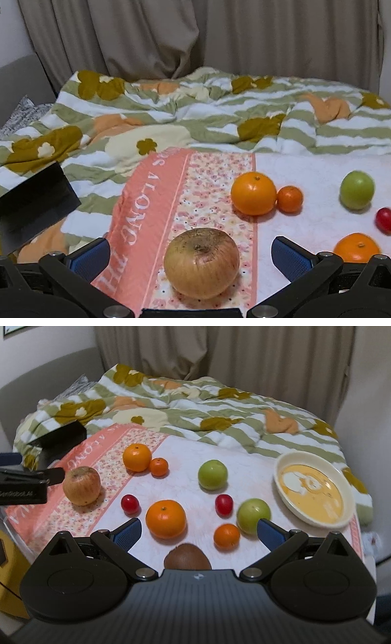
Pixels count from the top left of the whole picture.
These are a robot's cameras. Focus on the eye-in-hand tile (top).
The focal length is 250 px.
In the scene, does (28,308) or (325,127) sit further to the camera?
(325,127)

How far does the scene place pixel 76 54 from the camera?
1371mm

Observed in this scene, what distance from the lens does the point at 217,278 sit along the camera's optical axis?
19.9cm

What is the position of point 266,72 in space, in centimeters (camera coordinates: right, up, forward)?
(43.0, 53.4, 143.9)

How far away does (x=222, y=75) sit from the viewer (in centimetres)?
128.2

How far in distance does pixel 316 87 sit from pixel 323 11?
19.77 inches

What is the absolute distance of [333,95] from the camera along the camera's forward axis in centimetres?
106.3

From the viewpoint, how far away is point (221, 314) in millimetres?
59

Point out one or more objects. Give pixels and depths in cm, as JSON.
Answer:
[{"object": "dark laptop", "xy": [29, 206], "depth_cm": 66.7}, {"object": "brownish-yellow round fruit", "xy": [202, 263], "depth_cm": 20.1}]

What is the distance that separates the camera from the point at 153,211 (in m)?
0.339

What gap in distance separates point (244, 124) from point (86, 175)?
21.89 inches

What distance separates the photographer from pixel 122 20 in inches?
47.99

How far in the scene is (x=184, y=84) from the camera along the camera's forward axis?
122.4 cm

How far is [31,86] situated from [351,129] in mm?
1692

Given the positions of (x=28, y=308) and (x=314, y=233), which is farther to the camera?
(x=314, y=233)

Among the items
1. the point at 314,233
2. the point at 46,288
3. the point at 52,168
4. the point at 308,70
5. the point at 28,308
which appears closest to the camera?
the point at 28,308

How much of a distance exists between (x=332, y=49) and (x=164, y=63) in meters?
1.028

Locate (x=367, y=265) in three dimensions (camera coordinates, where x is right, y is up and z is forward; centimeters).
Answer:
(7.0, -4.1, 7.7)
